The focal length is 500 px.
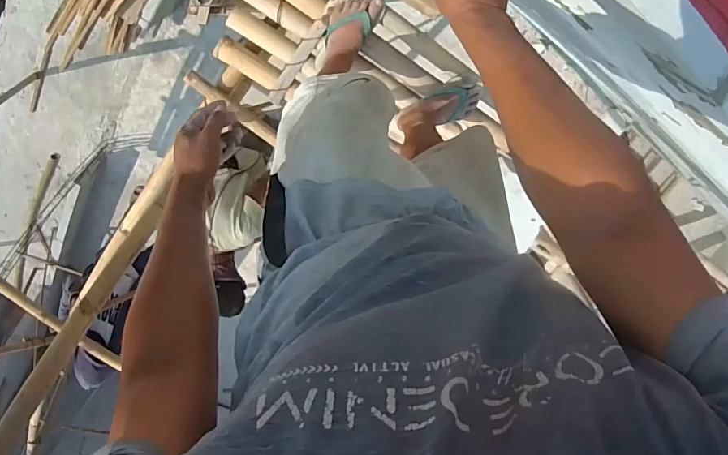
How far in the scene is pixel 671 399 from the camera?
199 millimetres

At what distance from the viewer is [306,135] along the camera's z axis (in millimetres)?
704

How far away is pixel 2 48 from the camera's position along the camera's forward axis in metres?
2.576

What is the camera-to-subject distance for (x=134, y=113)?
2.884 m

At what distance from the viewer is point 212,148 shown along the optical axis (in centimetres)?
60.4

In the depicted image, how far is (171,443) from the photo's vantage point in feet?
0.898

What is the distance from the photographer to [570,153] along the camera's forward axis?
0.360 metres

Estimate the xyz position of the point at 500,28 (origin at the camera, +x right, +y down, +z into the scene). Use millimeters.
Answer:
(128, -186, 431)

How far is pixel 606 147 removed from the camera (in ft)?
1.141

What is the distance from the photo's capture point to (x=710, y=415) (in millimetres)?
183
